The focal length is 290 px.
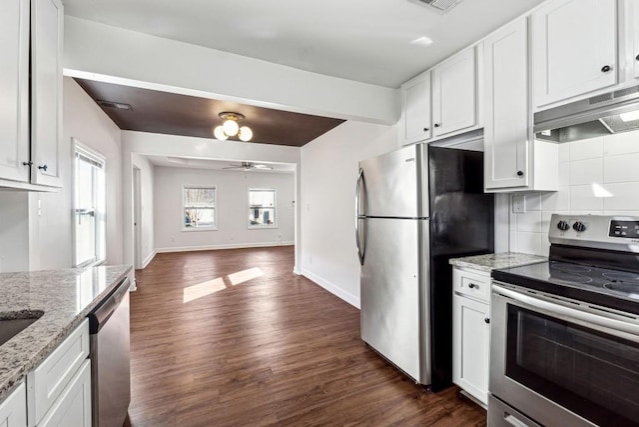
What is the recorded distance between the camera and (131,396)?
6.45 feet

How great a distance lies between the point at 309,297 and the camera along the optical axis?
4160 mm

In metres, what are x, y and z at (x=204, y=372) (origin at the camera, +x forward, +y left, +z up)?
(2.26, 0.91, -1.25)

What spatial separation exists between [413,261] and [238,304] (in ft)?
8.70

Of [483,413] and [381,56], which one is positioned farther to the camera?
[381,56]

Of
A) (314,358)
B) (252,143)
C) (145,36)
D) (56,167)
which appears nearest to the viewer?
(56,167)

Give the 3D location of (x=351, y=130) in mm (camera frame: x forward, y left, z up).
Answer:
(3912, -442, 1129)

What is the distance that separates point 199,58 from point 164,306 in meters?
3.07

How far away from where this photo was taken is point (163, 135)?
472 centimetres

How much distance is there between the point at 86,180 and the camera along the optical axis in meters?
3.33

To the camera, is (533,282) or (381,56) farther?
(381,56)

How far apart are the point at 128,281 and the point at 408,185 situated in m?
1.93

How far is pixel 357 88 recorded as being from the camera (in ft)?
9.19

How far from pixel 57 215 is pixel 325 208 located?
3.17 meters

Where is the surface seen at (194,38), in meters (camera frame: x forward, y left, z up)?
(2.08, 0.91, 1.27)

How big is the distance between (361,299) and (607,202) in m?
1.86

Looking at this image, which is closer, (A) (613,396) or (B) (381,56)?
(A) (613,396)

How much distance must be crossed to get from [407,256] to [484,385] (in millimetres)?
902

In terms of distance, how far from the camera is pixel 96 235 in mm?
3592

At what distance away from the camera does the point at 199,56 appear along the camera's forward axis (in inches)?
86.0

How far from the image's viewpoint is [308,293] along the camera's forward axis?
4.36 metres

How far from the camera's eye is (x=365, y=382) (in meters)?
2.14

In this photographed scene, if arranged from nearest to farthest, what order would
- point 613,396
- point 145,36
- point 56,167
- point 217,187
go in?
point 613,396 < point 56,167 < point 145,36 < point 217,187
